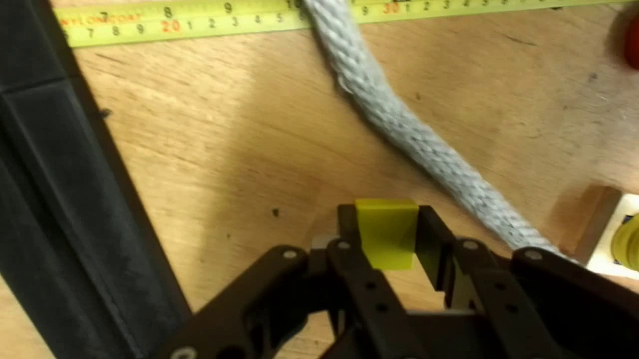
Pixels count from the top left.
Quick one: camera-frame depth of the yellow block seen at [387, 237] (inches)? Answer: Approximately 6.5 inches.
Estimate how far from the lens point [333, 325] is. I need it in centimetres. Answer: The depth is 11.9 centimetres.
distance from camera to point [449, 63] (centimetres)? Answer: About 18.3 centimetres from the camera.
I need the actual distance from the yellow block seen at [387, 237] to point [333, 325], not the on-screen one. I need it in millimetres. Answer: Roughly 58 millimetres in a straight line.
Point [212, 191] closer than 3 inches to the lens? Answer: nope
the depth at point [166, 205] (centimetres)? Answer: Approximately 18.2 centimetres.
